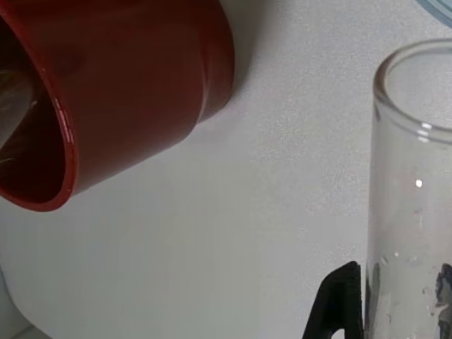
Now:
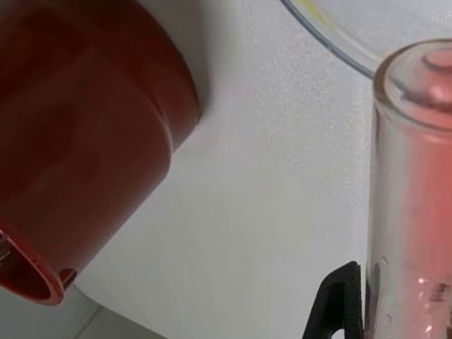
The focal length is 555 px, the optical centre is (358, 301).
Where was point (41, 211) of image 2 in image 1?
[89, 99]
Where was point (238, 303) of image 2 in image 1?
[193, 320]
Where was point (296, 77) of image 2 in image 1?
[332, 70]
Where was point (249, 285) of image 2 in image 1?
[213, 296]
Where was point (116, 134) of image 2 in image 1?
[167, 70]
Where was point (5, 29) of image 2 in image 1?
out of view
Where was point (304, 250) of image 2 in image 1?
[286, 253]
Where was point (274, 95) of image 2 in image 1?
[307, 85]
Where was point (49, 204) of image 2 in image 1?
[97, 97]
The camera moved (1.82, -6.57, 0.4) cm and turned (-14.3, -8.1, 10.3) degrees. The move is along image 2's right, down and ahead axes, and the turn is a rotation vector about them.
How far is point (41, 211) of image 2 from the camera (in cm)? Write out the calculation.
In image 1: (89, 99)
Lens distortion: small
Corrected for the turn = (89, 99) rotated by (14.3, 8.1, -10.3) degrees = (110, -6)
Parallax in y = -6 - 211 = -217 px
Pixels from centre = -6 - 301 = -307 px
Depth = (focal length * move down - pixels from centre * move ahead) / parallax = (555 * (-6.57) - (-307) * 0.4) / (-217) = (-3646.35 - (-122.8)) / (-217) = -3523.55 / (-217) = 16.2 cm
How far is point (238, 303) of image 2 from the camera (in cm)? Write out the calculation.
In image 1: (193, 320)
Lens distortion: small
Corrected for the turn = (193, 320) rotated by (14.3, 8.1, -10.3) degrees = (267, 204)
Parallax in y = 204 - 303 = -99 px
Pixels from centre = 204 - 301 = -97 px
Depth = (focal length * move down - pixels from centre * move ahead) / parallax = (555 * (-6.57) - (-97) * 0.4) / (-99) = (-3646.35 - (-38.8)) / (-99) = -3607.55 / (-99) = 36.4 cm
